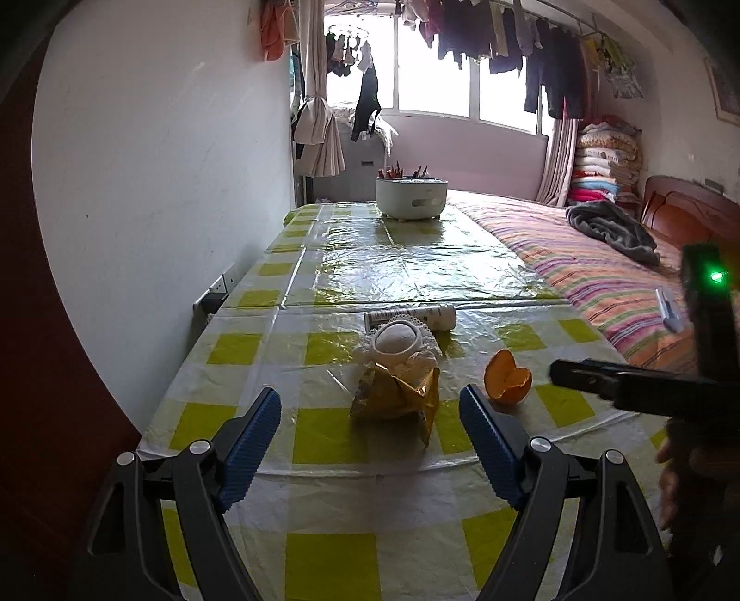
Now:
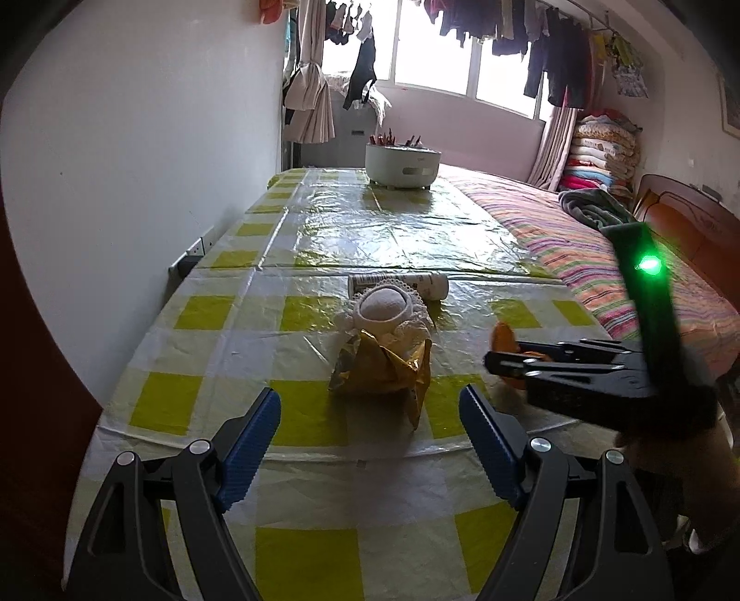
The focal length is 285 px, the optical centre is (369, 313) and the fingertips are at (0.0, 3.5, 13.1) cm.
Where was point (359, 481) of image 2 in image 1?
[377, 492]
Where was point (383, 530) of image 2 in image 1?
[398, 534]
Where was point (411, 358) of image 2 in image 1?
[420, 385]
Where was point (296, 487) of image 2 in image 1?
[322, 499]
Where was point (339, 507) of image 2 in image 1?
[359, 515]
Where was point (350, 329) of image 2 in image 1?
[367, 362]
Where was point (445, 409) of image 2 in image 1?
[453, 429]
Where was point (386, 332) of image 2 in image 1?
[399, 363]
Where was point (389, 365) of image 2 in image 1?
[401, 392]
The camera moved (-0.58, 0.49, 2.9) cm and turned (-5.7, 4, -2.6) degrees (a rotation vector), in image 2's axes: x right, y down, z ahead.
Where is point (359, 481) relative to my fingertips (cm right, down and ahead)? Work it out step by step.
In image 1: (377, 492)
Lens distortion: too large to triangulate
Depth ≈ 14.6 cm
Right of the camera ≈ -0.6 cm
Down from the camera ≈ 9.8 cm
Offset = (right, down, depth) − fingertips = (-0.6, 9.8, 14.6) − (0.0, 3.5, 13.1) = (-0.6, 6.3, 1.5) cm
Between the fingers? no
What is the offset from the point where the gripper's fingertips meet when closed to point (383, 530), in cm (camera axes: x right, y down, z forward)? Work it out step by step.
In image 1: (398, 534)
Lens distortion: too large to triangulate
Depth ≈ 12.2 cm
Right of the camera ≈ 0.7 cm
Down from the camera ≈ 11.9 cm
Offset = (right, down, depth) − fingertips = (0.7, 11.9, 12.2) − (0.0, 3.5, 13.1) = (0.7, 8.4, -0.9) cm
Between the fingers? no
